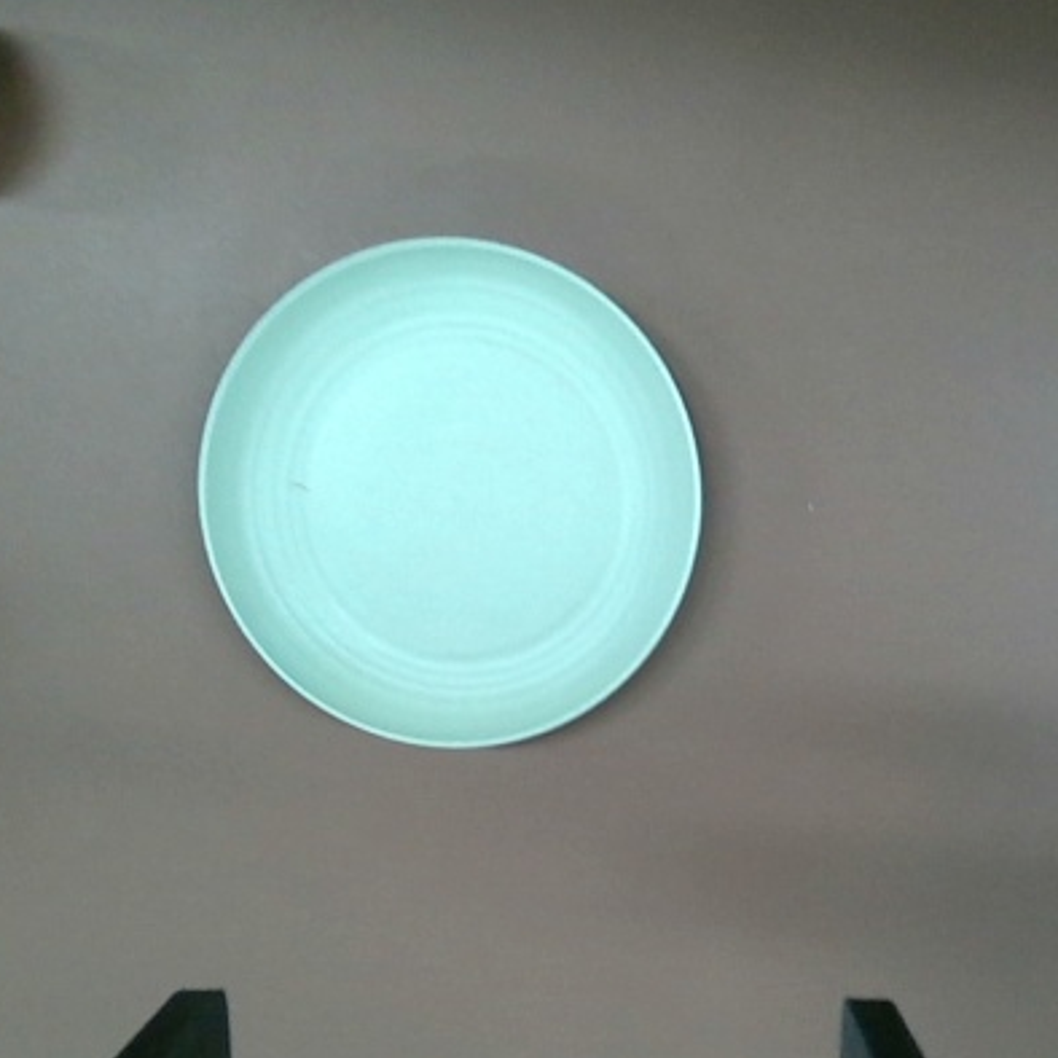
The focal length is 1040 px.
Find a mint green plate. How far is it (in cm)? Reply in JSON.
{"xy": [455, 482], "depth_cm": 48.6}
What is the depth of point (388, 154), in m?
0.469
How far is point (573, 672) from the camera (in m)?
0.491
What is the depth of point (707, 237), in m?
0.469
